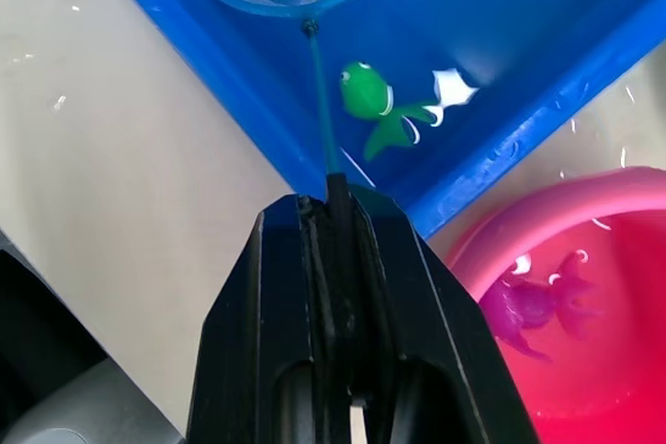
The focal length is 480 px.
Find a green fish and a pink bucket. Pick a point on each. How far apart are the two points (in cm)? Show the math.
Green fish: pixel (368, 95), depth ≈ 18.6 cm
Pink bucket: pixel (609, 395), depth ≈ 19.1 cm
Gap in the image plane ≈ 15.6 cm
Depth gap = 19.1 - 18.6 = 0.5 cm
Total distance = √(gap in the image plane² + depth gap²) = √(15.6² + 0.5²) = 15.6 cm
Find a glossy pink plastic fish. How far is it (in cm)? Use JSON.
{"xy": [516, 304], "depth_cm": 19.1}
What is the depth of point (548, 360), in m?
0.193
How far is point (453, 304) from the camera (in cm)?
6.2
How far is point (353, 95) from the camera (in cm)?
18.7
